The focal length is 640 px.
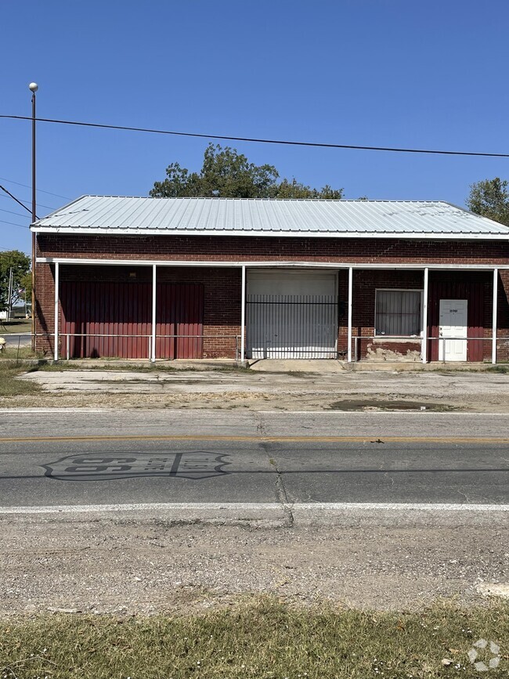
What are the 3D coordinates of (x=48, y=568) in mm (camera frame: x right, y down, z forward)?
(-1441, 1609, 4461)

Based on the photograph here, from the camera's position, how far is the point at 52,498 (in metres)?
6.14

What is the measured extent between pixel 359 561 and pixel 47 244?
755 inches

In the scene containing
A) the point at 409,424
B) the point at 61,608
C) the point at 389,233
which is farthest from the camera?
the point at 389,233

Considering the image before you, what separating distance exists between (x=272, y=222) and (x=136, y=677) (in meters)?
21.3

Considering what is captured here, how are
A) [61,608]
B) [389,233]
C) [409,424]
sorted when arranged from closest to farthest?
[61,608] → [409,424] → [389,233]

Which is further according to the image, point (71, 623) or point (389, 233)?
point (389, 233)

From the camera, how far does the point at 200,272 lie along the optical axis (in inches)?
890

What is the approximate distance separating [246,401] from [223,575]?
9.03m

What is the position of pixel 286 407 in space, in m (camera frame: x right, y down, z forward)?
(0.64, 1.35, 12.59)

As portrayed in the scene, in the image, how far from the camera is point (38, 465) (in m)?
7.39

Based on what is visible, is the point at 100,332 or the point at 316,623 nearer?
the point at 316,623

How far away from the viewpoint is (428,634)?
11.5ft

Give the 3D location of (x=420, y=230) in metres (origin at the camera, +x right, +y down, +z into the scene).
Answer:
(5.77, -3.77, 22.05)

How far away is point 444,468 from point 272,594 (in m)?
3.94

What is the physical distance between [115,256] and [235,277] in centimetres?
422

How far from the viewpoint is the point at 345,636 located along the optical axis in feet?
11.3

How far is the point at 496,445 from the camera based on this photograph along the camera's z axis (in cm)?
877

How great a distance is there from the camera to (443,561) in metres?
4.63

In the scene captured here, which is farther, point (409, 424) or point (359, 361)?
point (359, 361)

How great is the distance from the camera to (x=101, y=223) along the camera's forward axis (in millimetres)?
22047

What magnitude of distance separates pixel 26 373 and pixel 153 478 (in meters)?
13.1

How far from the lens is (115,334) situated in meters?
22.6
